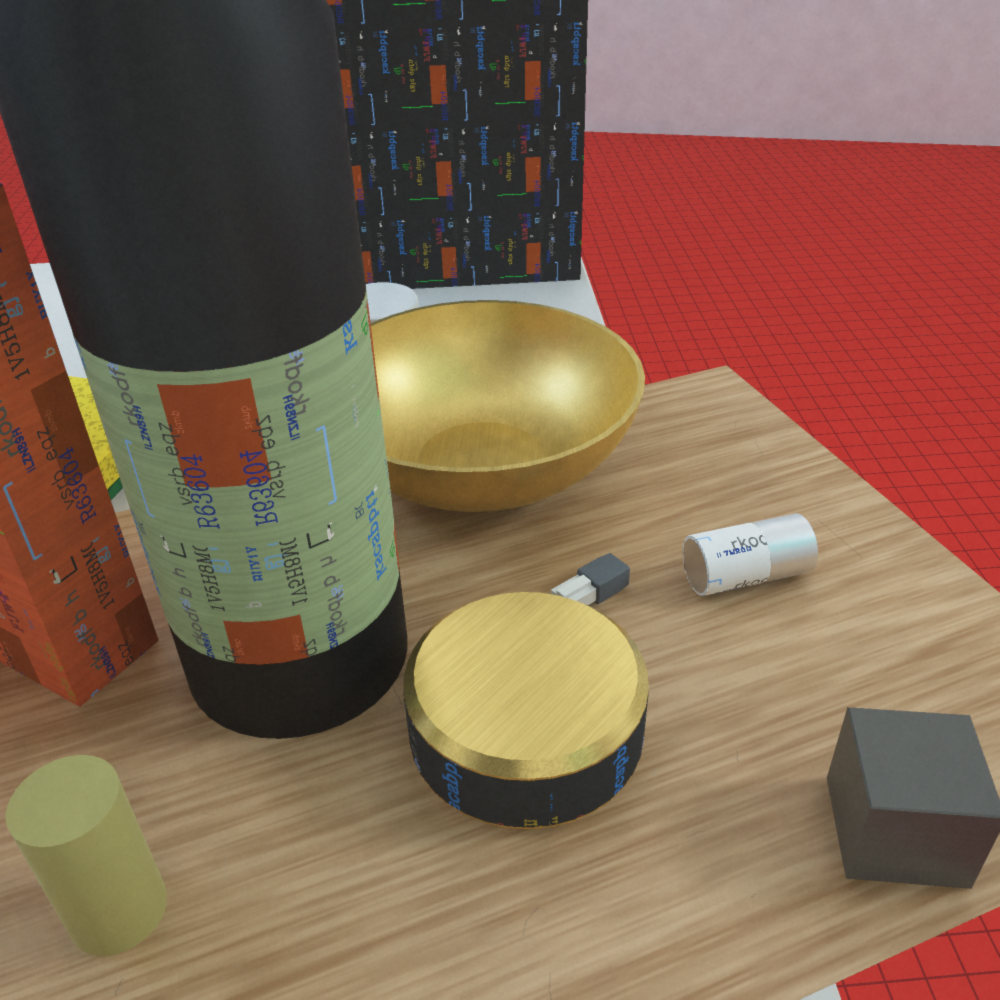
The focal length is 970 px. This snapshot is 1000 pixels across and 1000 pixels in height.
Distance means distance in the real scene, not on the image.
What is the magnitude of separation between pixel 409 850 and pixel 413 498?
6.26 inches

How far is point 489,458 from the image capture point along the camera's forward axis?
19.21 inches

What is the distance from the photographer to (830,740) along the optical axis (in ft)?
1.147

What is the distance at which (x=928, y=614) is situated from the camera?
399 millimetres

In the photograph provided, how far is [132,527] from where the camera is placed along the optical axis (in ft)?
1.501

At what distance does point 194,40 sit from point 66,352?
0.429m

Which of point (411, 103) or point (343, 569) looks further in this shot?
point (411, 103)

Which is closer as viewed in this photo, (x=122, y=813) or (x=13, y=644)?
(x=122, y=813)

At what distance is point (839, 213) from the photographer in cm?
264.8

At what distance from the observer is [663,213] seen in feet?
8.793

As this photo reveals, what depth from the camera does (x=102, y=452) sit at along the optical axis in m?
0.464

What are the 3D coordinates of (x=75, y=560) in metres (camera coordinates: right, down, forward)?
(-0.152, 0.022, 0.346)

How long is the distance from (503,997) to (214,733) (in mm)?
145

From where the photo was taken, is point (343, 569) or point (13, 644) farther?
point (13, 644)

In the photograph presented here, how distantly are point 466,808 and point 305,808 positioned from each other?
5.7 centimetres

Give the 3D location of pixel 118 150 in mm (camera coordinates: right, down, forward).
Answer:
(-89, -82, 226)

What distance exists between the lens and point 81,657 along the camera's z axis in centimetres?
36.3
